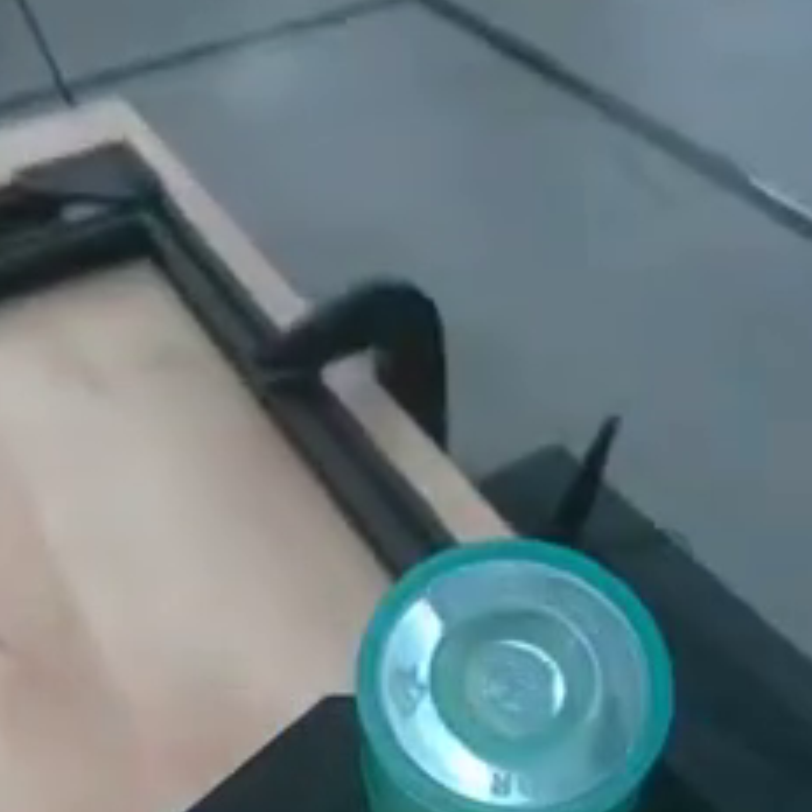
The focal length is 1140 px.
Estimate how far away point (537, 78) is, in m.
2.518
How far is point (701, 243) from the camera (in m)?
2.011
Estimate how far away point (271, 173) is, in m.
2.283
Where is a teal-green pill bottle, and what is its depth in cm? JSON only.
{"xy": [509, 652], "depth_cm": 8.4}
